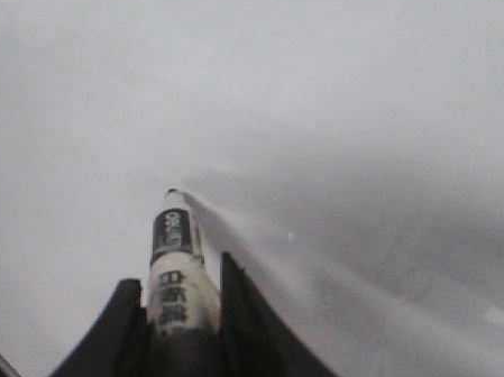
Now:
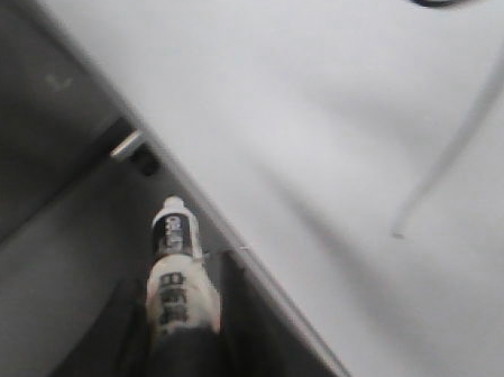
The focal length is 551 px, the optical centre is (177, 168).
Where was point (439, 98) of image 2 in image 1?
hidden
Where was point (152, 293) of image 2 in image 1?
on the gripper
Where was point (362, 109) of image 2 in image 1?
hidden
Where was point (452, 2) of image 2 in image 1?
hidden
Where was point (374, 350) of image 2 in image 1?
out of view
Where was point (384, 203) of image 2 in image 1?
out of view
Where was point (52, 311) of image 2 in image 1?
out of view
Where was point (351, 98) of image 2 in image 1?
hidden
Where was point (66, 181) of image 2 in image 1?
out of view
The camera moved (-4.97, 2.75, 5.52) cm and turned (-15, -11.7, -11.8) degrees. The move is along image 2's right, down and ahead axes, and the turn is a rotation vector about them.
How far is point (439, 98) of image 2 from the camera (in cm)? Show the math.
In image 1: hidden, so can't triangulate
Estimated depth ~ 20.1 cm
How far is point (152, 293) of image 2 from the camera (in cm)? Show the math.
In image 1: it moves with the camera, so can't triangulate
Estimated depth ~ 10.5 cm
